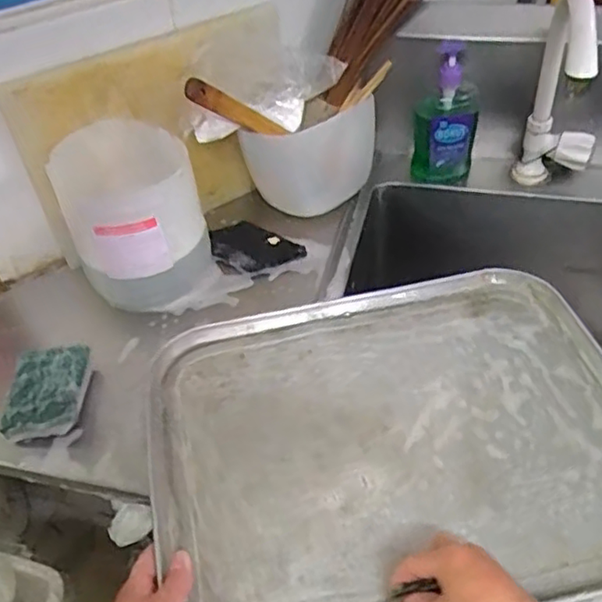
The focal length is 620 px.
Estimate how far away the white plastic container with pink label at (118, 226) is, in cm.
72.3
